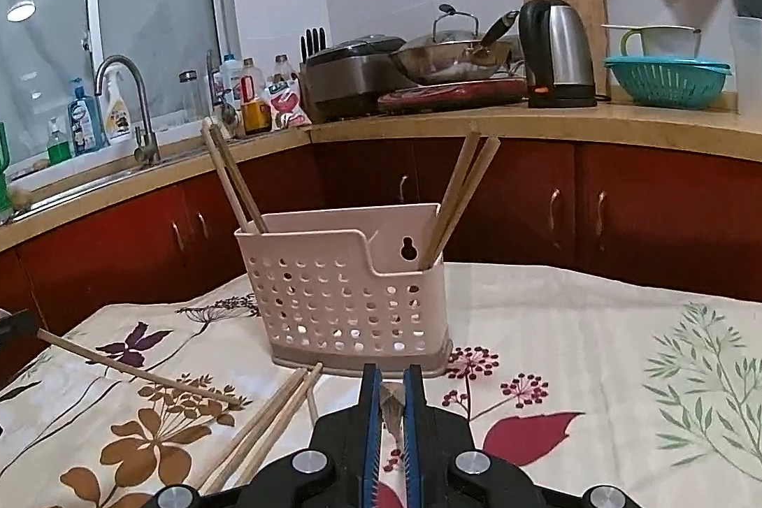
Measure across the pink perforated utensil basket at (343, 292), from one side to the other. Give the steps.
Physical size ~ 15.7 cm
Edges: (337, 210), (349, 374)
Size in pixels = sqrt((349 - 337)**2 + (374 - 210)**2) = 164 px
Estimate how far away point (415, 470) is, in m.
0.081
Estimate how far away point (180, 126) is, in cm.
135.6
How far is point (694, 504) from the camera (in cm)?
20.1
